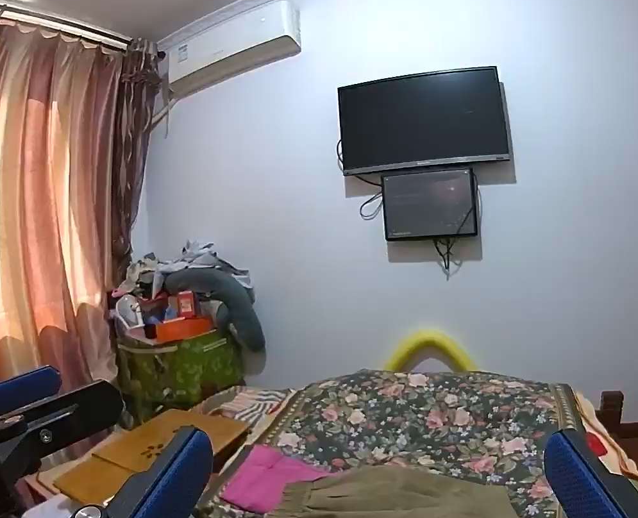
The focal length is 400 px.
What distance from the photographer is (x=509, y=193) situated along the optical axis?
153.3 cm

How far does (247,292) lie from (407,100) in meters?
1.21

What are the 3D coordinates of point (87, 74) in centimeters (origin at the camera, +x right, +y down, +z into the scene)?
(-142.6, -116.3, 191.7)

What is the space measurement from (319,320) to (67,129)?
1787 millimetres

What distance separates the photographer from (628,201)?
1307 mm

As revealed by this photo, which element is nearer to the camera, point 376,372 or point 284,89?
point 376,372

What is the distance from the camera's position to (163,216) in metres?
2.34

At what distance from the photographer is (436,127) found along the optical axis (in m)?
1.58

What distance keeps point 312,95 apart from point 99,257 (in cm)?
142.2

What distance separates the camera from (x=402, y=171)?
1.68 meters

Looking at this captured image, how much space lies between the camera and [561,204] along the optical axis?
1439mm

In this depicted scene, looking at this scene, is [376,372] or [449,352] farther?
[449,352]

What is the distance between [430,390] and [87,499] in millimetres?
890

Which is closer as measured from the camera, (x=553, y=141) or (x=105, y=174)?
(x=553, y=141)

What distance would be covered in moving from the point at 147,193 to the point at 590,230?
2.48 meters

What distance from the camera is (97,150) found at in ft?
6.64

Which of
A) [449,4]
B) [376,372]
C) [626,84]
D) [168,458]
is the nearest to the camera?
[168,458]

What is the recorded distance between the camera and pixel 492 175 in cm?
155.8

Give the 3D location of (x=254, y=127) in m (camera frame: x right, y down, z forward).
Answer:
(-0.360, -0.709, 2.041)

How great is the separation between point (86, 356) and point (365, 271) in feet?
4.89

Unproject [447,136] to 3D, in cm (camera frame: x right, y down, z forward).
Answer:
(52.3, -53.6, 156.4)

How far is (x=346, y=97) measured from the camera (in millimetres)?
1740

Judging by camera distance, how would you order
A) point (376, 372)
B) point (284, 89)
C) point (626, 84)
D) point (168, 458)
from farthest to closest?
point (284, 89) > point (626, 84) > point (376, 372) > point (168, 458)
